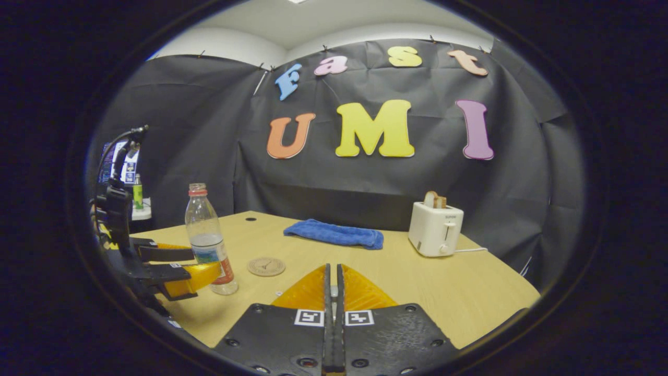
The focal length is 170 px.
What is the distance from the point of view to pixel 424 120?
22.54 inches

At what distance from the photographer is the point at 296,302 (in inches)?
3.17

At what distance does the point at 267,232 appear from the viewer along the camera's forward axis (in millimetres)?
580

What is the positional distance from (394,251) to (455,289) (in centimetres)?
26.0

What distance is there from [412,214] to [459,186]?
0.244 m

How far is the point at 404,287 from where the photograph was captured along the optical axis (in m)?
0.275

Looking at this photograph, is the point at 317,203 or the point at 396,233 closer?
the point at 396,233

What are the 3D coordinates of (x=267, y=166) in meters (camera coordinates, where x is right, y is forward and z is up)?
(-0.394, 0.900, 0.172)

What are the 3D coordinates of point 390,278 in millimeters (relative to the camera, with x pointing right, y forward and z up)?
(125, 321, -222)

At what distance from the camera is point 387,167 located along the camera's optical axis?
65.9cm

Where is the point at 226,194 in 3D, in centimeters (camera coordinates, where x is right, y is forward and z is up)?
(-72.5, 93.1, -1.1)

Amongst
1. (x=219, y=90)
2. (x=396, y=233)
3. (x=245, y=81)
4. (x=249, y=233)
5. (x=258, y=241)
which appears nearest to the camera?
(x=258, y=241)

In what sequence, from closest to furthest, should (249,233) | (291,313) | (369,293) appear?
(291,313) → (369,293) → (249,233)

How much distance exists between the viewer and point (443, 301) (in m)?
0.195

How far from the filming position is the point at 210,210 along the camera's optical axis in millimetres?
201

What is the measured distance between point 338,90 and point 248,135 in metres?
0.675

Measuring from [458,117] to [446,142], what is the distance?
0.155 meters

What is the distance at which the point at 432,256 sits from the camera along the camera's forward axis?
396 mm

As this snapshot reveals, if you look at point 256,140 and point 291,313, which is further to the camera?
point 256,140

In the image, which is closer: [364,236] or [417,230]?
[417,230]

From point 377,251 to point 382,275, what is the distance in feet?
0.480

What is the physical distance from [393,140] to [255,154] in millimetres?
802

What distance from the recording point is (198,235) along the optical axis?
174 mm
